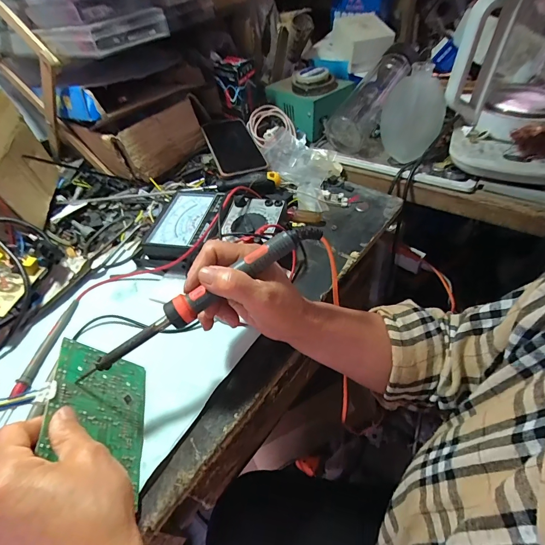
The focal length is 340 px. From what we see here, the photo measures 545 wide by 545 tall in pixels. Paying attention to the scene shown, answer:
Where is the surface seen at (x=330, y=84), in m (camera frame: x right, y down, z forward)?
(0.101, -0.327, 0.595)

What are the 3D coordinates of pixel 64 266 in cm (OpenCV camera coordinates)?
(-29.0, -0.9, 47.8)

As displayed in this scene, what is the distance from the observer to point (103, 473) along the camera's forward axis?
0.697 ft

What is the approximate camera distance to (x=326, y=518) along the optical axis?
0.436 metres

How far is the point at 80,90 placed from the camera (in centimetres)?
46.9

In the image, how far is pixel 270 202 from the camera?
1.467 feet

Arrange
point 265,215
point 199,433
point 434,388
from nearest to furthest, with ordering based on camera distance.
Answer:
point 199,433 → point 434,388 → point 265,215

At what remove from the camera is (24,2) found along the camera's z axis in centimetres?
45.3

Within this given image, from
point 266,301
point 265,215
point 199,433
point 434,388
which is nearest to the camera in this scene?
point 266,301

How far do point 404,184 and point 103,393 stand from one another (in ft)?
1.592

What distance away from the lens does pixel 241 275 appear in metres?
0.276

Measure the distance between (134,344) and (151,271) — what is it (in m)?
0.179

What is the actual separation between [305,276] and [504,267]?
14.80 inches

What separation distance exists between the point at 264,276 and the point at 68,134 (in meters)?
0.500

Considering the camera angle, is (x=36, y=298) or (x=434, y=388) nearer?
(x=434, y=388)

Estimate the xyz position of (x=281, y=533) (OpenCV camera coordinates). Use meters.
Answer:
(0.011, 0.321, 0.420)

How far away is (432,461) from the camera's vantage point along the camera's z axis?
0.303 m

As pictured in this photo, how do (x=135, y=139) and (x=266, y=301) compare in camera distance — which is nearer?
(x=266, y=301)

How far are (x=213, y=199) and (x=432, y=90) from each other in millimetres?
367

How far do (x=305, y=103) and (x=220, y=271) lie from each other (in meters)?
0.437

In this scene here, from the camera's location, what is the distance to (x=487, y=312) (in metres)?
0.324

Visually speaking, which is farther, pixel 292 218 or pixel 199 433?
pixel 292 218

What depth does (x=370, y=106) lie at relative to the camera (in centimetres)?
62.2
